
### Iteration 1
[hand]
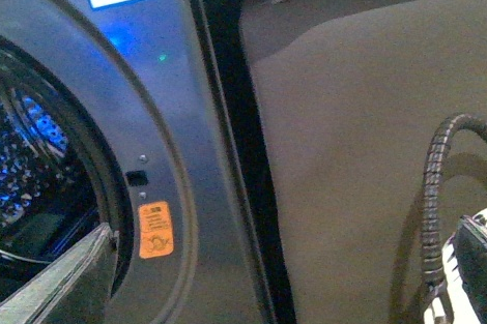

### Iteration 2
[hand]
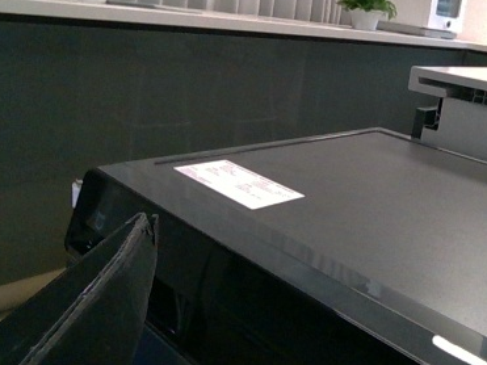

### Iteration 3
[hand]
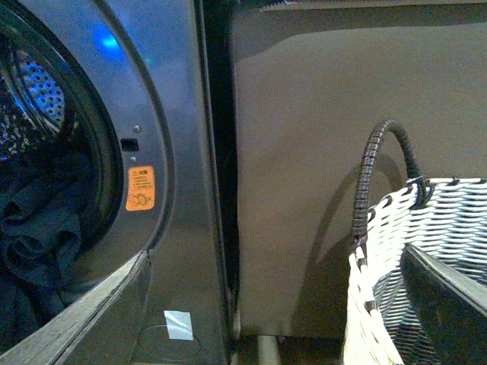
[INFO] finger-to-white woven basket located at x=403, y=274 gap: 4.5 cm.
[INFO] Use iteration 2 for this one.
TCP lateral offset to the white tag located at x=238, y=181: Left by 8.7 cm.
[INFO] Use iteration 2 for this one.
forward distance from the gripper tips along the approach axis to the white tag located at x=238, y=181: 33.9 cm.
